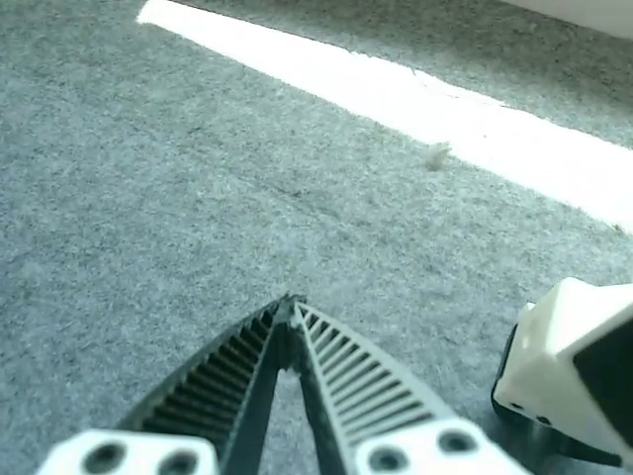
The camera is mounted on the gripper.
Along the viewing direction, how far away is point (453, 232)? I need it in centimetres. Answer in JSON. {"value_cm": 26.9}
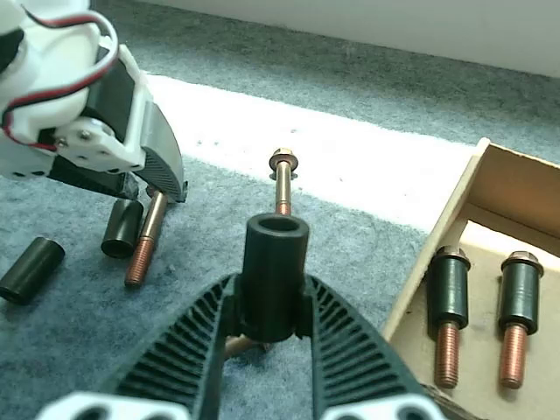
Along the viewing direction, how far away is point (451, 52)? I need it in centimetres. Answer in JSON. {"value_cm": 40.0}
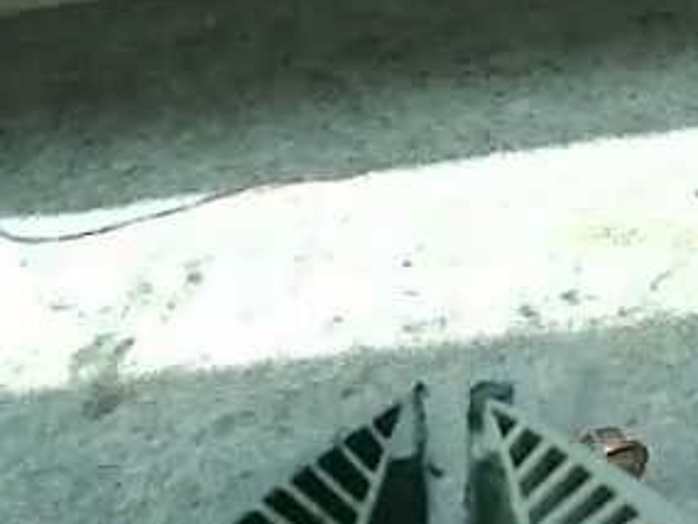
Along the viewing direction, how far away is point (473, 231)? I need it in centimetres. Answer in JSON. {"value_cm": 33.7}
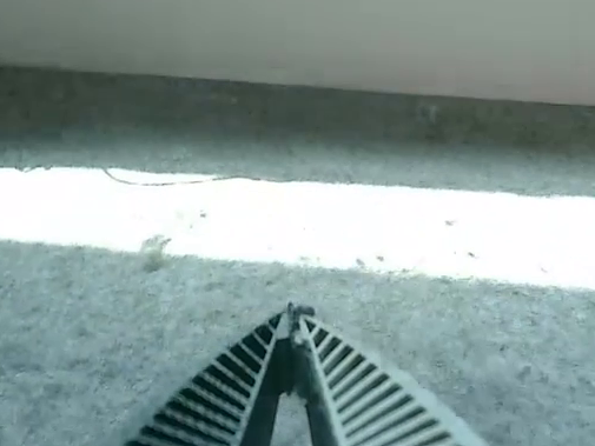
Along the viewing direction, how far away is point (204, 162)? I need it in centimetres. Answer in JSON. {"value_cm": 37.7}
